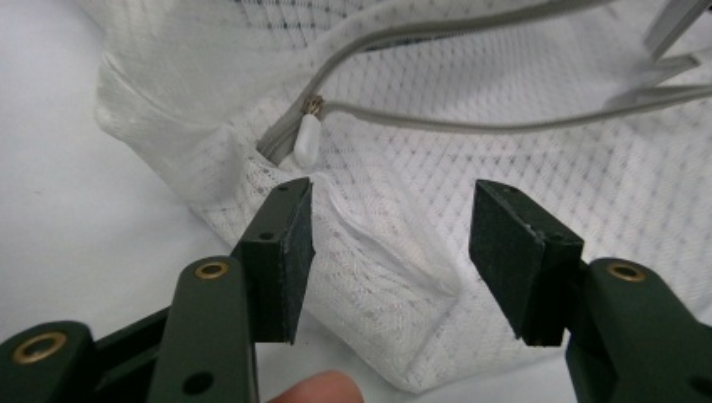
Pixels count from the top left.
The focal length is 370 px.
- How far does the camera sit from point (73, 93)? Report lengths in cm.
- The camera is 15.2 cm from point (73, 93).
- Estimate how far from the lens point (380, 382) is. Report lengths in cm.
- 11.0 cm or so.
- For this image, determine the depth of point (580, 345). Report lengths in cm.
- Its depth is about 6.6 cm.
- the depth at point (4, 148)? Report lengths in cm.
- Approximately 13.4 cm.
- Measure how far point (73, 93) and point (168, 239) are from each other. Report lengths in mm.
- It's about 85 mm.
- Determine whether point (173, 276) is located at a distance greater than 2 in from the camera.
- yes
